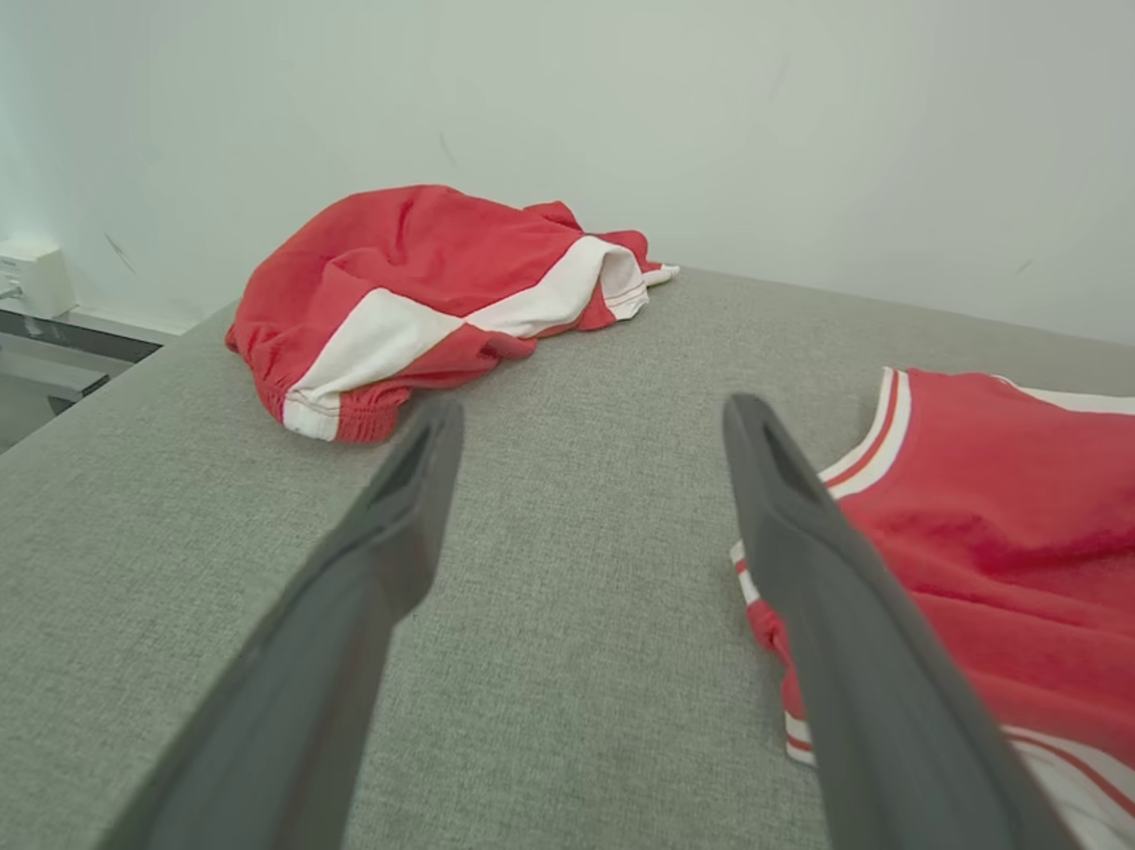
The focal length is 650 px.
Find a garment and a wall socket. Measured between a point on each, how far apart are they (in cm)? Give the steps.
Garment: at (1134, 583), depth ≈ 22.5 cm
Wall socket: at (31, 269), depth ≈ 80.8 cm
Difference across the image ≈ 93.7 cm
Depth difference = 80.8 − 22.5 = 58.3 cm
Straight-line distance = √(difference across the image² + depth difference²) = √(93.7² + 58.3²) = 110.4 cm
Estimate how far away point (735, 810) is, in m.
0.18
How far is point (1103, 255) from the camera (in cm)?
59.2
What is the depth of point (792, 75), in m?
0.58
